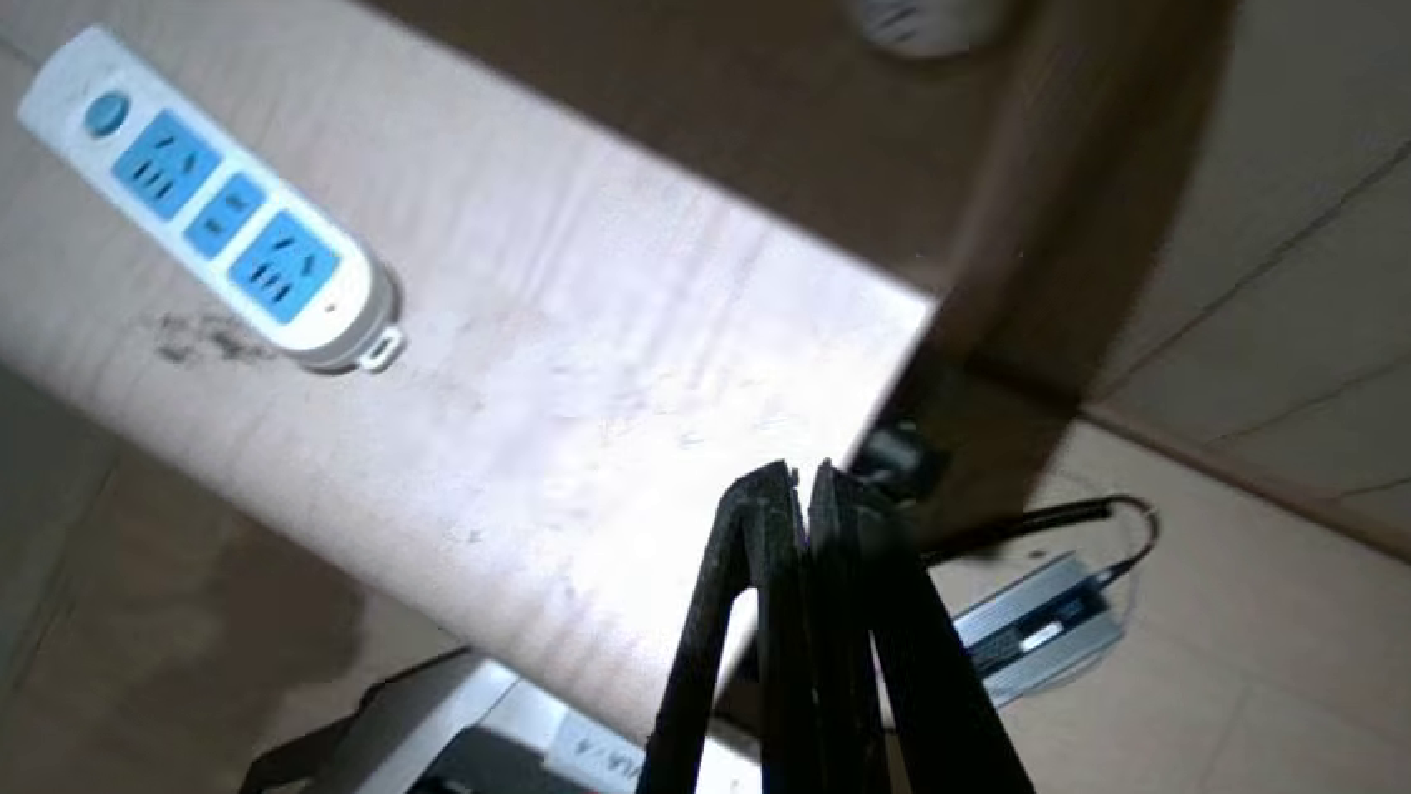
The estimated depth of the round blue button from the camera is 45.3cm.
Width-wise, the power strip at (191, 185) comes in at 5.3cm.
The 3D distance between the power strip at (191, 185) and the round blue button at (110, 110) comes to 5.5cm.
